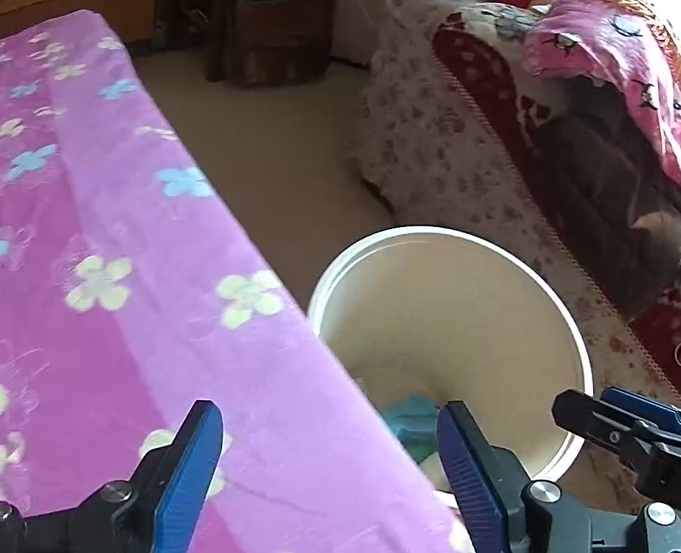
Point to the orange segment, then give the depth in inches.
I can't see the orange segment here.
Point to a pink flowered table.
51,213
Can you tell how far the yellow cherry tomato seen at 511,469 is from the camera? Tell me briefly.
I don't see a yellow cherry tomato.
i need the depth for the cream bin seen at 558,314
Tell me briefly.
About 14.8 inches from the camera.
